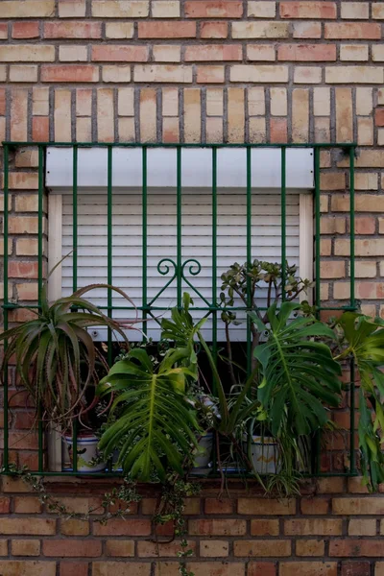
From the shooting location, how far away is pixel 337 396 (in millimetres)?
2516

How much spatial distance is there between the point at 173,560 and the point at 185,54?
2101mm

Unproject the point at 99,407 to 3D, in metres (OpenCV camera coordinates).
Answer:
(-0.37, 0.48, 2.80)

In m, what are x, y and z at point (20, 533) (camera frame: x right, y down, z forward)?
(-0.71, 1.01, 2.87)

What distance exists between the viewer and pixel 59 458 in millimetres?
2943

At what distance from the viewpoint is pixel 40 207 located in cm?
287

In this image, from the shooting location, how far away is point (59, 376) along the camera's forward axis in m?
2.65

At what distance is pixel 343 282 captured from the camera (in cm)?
290

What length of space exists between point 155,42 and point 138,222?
753 mm

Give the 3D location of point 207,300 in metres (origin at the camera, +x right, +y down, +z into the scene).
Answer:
(0.07, 0.05, 2.97)

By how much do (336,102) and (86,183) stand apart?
1.10 metres

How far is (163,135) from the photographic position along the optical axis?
9.53 feet

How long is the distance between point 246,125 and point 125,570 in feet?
6.27

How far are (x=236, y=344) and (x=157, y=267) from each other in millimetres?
473

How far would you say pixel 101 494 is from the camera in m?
2.87

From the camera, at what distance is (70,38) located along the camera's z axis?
2920 millimetres

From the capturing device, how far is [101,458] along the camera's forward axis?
274 cm

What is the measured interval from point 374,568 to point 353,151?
174 centimetres
